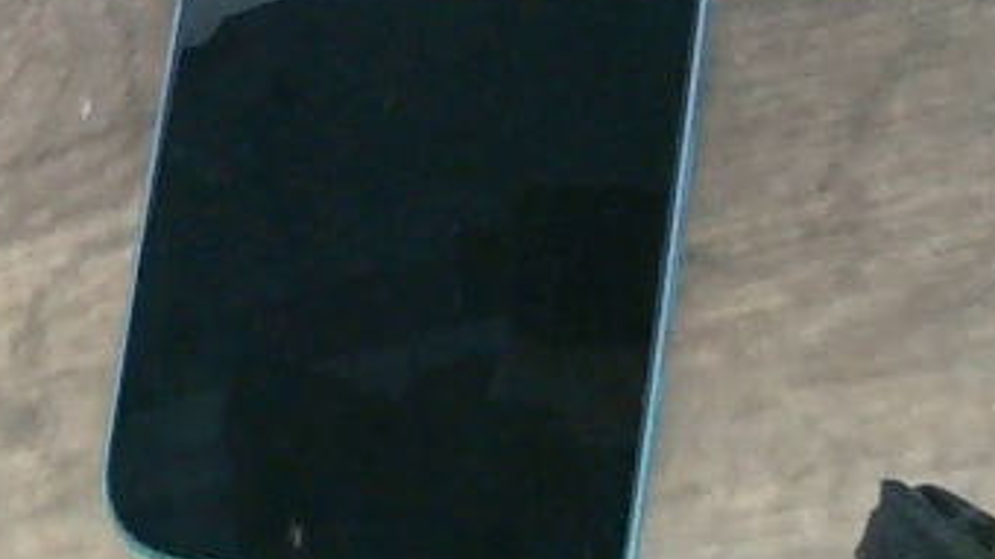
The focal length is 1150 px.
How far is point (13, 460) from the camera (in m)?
0.17
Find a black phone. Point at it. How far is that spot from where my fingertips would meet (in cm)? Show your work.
Where the fingertips would meet: at (373, 555), depth: about 9.5 cm
Black phone: at (422, 156), depth: about 15.5 cm
Ahead = object depth - fingertip depth = 15.5 - 9.5 = 6.0 cm
Right of the fingertips: about 0.8 cm
Down from the fingertips: about -3.3 cm
Distance = sqrt(ahead^2 + right^2 + down^2) = sqrt(6.0^2 + 0.8^2 + (-3.3)^2) = 6.9 cm
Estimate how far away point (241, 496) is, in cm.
15.3
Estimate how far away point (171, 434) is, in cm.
15.5
